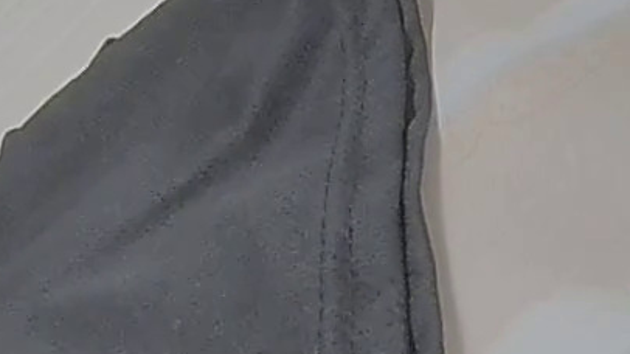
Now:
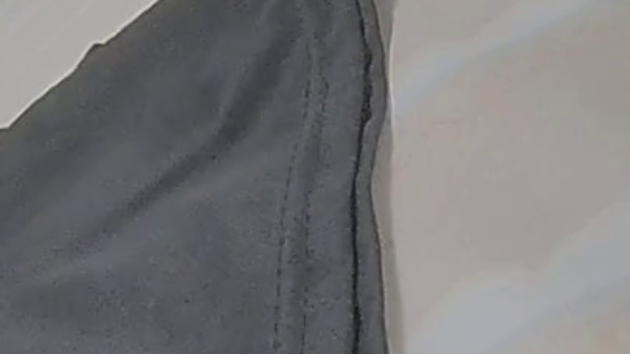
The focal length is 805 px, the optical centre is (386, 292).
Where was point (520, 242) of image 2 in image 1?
[596, 262]
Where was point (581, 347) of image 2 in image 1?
out of view
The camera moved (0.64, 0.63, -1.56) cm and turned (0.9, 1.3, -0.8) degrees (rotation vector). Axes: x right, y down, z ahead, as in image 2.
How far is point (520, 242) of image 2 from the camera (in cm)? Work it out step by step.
Same point in image 1: (596, 262)
Lens distortion: small
Without the rotation = (596, 262) rotated by (-0.9, -1.3, 0.8) degrees = (577, 278)
Parallax in x = 577 - 520 = 57 px
Pixels from centre = 577 - 386 = 191 px
Depth = (focal length * move right - pixels from centre * move ahead) / parallax = (805 * 0.64 - 191 * (-1.56)) / 57 = (515.2 - (-297.96)) / 57 = 813.16 / 57 = 14.3 cm
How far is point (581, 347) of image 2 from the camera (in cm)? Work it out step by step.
Same point in image 1: out of view, so can't triangulate
Depth by eye: about 11.9 cm
